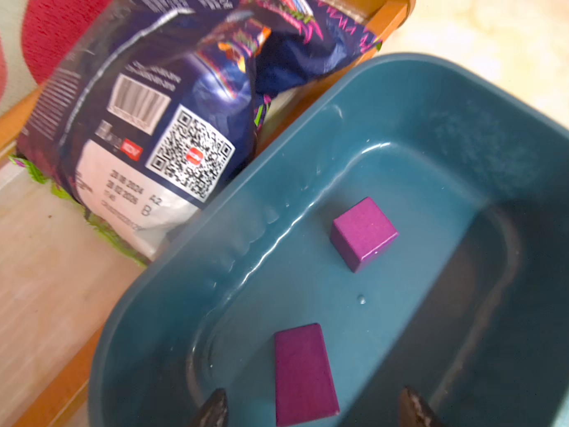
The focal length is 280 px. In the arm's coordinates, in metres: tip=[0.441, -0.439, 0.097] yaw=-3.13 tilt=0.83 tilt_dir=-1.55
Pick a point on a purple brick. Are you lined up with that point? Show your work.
Purple brick: pixel (303, 374)
Spot straight below the gripper: (311, 385)
Offset right in the image ~ -0.005 m
Offset up in the image ~ 0.004 m
Image right, in the arm's axes = (cos(yaw), sin(yaw)) = (cos(-3.13), sin(-3.13)) = (-1.000, -0.012)
Image up, in the arm's axes = (-sin(yaw), cos(yaw)) = (0.012, -1.000)
Move = offset right * image right + offset up * image up = -0.005 * (-1.000, -0.012) + 0.004 * (0.012, -1.000) = (0.005, -0.004) m
Target = tip + move = (0.441, -0.439) + (0.005, -0.004) = (0.446, -0.443) m
Length of the move = sqrt(0.005**2 + (-0.004)**2) = 0.006 m
Lined up (within 0.02 m)? 0.006 < 0.02, so yes
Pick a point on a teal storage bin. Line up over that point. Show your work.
Teal storage bin: pixel (493, 293)
Spot straight below the gripper: (311, 385)
Offset right in the image ~ 0.118 m
Offset up in the image ~ 0.048 m
Image right, in the arm's axes = (cos(yaw), sin(yaw)) = (cos(-3.13), sin(-3.13)) = (-1.000, -0.012)
Image up, in the arm's axes = (-sin(yaw), cos(yaw)) = (0.012, -1.000)
Move = offset right * image right + offset up * image up = 0.118 * (-1.000, -0.012) + 0.048 * (0.012, -1.000) = (-0.117, -0.049) m
Target = tip + move = (0.441, -0.439) + (-0.117, -0.049) = (0.324, -0.488) m
Length of the move = sqrt((-0.117)**2 + (-0.049)**2) = 0.127 m
Already lined up (within 0.02 m)? 0.127 >= 0.02, so no
